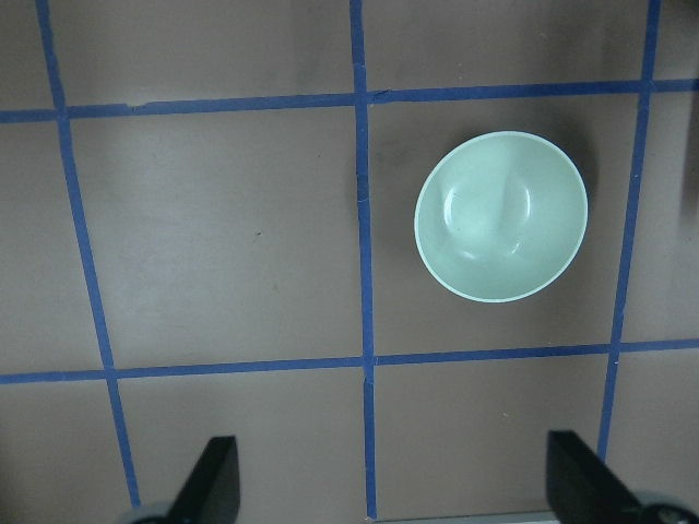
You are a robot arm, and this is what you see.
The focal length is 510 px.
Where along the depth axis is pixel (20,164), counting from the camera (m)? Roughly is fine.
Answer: Somewhere near 0.42 metres.
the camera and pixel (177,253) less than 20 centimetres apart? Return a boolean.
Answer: false
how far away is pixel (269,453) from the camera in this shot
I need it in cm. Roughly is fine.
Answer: Around 51 centimetres.
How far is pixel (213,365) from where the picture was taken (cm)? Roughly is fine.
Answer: Around 48 centimetres.
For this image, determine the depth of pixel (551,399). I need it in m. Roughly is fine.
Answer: Roughly 0.50 metres.
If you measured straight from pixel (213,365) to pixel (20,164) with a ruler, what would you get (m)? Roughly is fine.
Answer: Straight line: 0.24 metres.
